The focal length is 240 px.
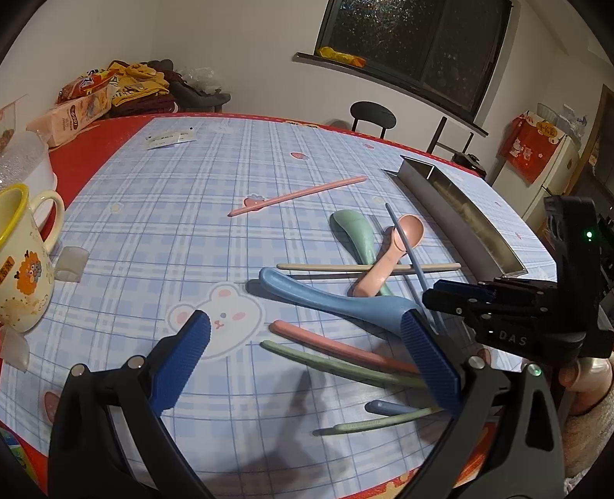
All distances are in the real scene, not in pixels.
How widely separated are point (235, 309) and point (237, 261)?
0.045 metres

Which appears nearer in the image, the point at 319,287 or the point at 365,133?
the point at 319,287

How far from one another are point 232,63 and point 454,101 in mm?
1562

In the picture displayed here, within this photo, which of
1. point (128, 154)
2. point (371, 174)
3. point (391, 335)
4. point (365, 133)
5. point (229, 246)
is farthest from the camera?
point (365, 133)

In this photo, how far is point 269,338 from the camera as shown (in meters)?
0.152

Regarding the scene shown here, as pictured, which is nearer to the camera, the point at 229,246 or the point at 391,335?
the point at 391,335

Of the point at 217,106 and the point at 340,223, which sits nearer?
the point at 340,223

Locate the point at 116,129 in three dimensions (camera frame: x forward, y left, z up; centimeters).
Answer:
(33.7, 40.5, 25.4)

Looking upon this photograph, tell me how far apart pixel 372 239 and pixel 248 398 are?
18.2cm

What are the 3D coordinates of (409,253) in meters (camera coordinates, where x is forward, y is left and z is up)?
(0.227, -0.104, -0.004)

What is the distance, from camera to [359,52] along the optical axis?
99.4cm

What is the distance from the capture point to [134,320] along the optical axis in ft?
0.424

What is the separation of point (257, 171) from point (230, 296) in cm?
19.2

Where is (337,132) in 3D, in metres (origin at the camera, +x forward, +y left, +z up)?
(0.522, -0.073, 0.279)

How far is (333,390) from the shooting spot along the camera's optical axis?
0.440 feet

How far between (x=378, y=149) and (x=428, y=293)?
43.1cm

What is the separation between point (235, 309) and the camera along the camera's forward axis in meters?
0.161

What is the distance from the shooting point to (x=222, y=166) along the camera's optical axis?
0.957 ft

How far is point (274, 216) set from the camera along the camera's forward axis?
24.3 cm

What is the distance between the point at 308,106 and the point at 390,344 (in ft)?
4.189

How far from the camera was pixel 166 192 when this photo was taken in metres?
0.231

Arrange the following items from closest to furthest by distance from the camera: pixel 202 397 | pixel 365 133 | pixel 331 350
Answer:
pixel 202 397 < pixel 331 350 < pixel 365 133

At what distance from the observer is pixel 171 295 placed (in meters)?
0.153
